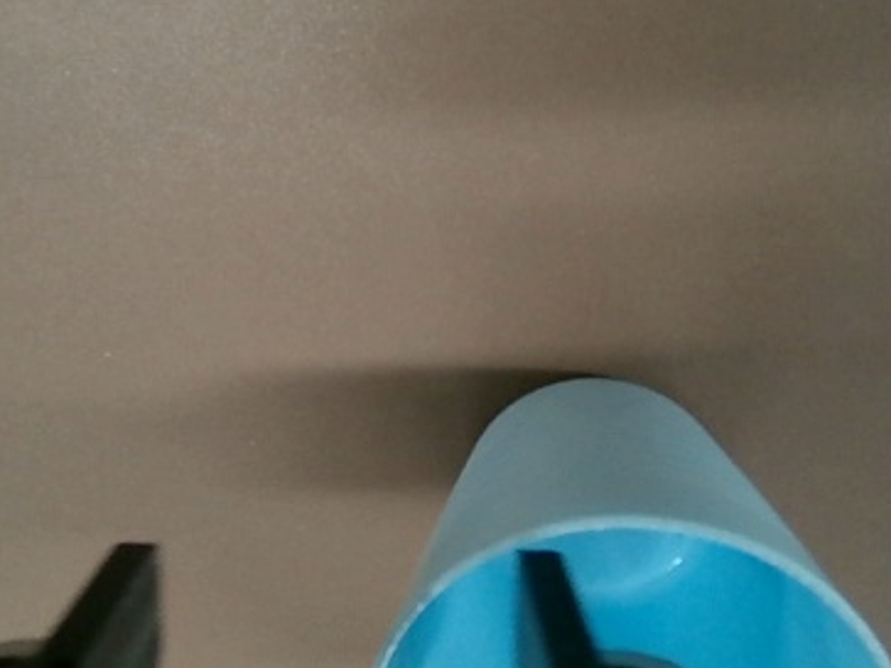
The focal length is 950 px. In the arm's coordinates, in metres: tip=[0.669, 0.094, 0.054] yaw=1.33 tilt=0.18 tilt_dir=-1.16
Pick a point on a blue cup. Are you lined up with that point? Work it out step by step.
Blue cup: pixel (592, 470)
Where the gripper would land: (385, 481)
Offset right in the picture ~ 0.042 m
Offset up in the picture ~ 0.033 m
Picture right, in the arm's axes = (cos(yaw), sin(yaw)) = (cos(1.33), sin(1.33)) = (0.238, 0.971)
Picture up, in the arm's axes = (-sin(yaw), cos(yaw)) = (-0.971, 0.238)
Move = offset right * picture right + offset up * picture up = 0.042 * (0.238, 0.971) + 0.033 * (-0.971, 0.238) = (-0.022, 0.049) m
Goal = tip + move = (0.669, 0.094) + (-0.022, 0.049) = (0.647, 0.143) m
Distance to move = sqrt((-0.022)**2 + 0.049**2) = 0.054 m
Lined up (within 0.02 m)? 0.054 >= 0.02, so no
